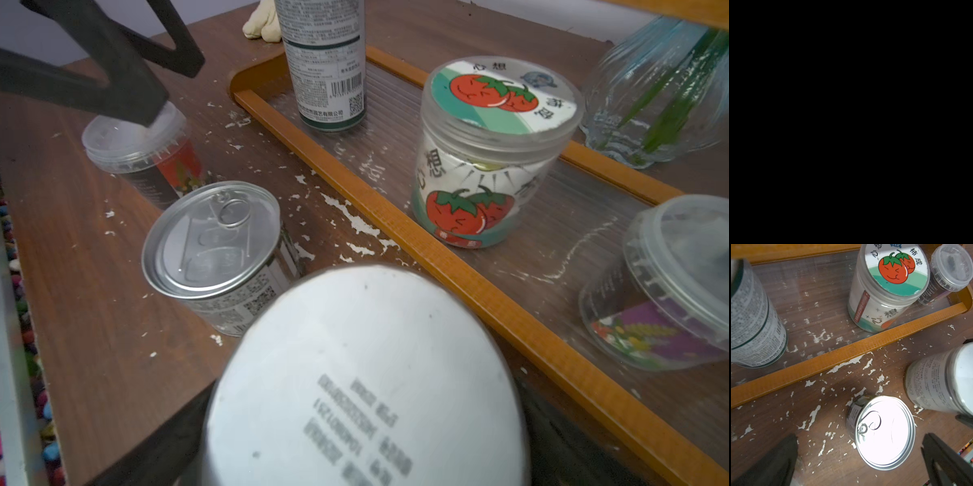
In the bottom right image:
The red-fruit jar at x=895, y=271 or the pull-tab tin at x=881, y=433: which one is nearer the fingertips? the pull-tab tin
